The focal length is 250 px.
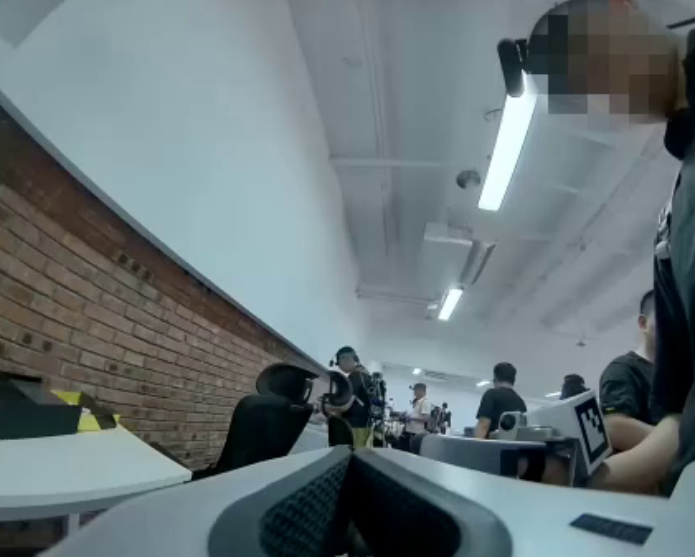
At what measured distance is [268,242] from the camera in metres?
1.623

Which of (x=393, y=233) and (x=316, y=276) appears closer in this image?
(x=316, y=276)

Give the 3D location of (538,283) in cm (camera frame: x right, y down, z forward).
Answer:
(290.9, -2.6, 328.6)

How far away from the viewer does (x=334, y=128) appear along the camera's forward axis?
7.316 ft

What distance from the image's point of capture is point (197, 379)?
122.6cm

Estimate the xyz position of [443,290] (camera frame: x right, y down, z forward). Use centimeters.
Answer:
(144.5, 14.8, 364.5)

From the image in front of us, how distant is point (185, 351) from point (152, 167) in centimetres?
89.8

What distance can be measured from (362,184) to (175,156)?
83.58 inches

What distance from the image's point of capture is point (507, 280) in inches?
136.25

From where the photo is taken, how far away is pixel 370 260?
12.862 ft

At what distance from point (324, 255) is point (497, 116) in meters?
2.034

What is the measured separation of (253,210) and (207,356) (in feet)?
2.954

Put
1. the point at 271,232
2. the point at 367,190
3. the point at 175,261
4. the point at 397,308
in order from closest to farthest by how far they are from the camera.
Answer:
1. the point at 175,261
2. the point at 271,232
3. the point at 367,190
4. the point at 397,308

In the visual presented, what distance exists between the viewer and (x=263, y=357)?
1914mm

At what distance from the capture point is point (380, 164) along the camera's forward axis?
2.362m

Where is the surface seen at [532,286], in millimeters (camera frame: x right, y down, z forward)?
(2882, 32, 3404)

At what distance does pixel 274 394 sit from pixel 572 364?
5675 millimetres

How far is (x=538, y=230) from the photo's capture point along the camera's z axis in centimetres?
258.2

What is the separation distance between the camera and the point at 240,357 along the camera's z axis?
63.94 inches

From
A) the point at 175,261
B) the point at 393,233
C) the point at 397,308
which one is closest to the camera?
the point at 175,261

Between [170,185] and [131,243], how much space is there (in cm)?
28.7

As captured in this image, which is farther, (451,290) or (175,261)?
(451,290)
